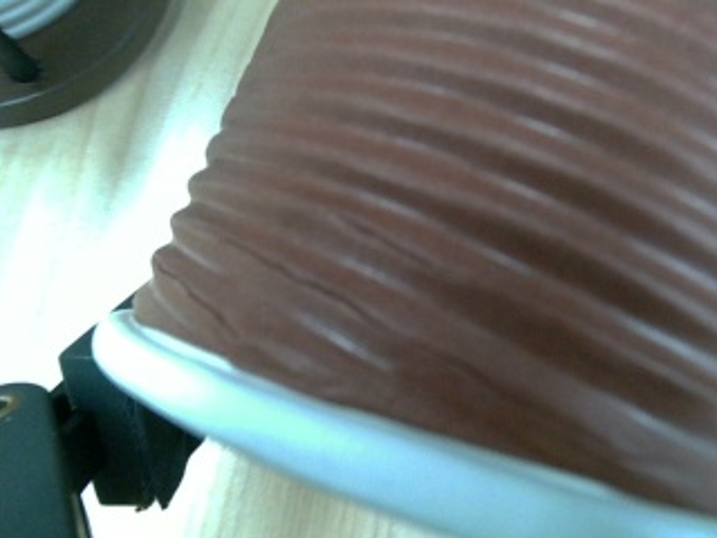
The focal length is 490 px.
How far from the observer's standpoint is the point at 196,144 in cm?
15.1

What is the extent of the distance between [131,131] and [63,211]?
3.0cm

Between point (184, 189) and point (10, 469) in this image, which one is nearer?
point (10, 469)

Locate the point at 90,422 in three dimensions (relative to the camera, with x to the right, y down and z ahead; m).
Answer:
(-0.036, 0.021, 0.067)

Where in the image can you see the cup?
(545, 245)

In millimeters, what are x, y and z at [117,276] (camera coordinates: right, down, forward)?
(-68, 2, 142)

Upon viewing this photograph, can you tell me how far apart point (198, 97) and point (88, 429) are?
11.5 cm

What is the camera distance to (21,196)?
0.472ft

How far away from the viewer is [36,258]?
141mm

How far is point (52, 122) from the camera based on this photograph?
14.8 centimetres

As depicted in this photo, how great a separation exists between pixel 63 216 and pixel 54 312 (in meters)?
0.027

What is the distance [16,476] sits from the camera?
0.055 meters

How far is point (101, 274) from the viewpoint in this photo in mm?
142

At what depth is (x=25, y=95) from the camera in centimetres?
13.8

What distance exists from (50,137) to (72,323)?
55 mm

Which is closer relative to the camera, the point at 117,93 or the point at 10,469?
the point at 10,469

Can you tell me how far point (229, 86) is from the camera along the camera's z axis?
0.155 m
